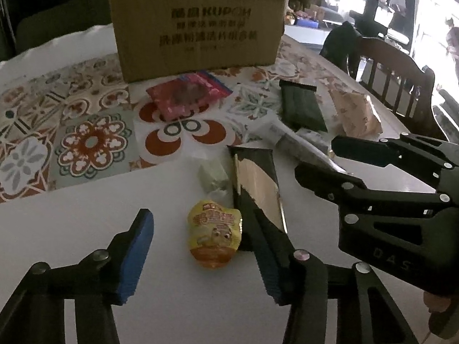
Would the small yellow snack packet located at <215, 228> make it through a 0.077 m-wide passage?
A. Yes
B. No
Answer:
A.
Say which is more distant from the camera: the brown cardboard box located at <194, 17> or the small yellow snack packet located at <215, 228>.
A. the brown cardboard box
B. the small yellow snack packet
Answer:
A.
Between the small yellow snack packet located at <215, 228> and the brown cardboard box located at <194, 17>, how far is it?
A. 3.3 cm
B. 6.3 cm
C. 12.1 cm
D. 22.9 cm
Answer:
D.
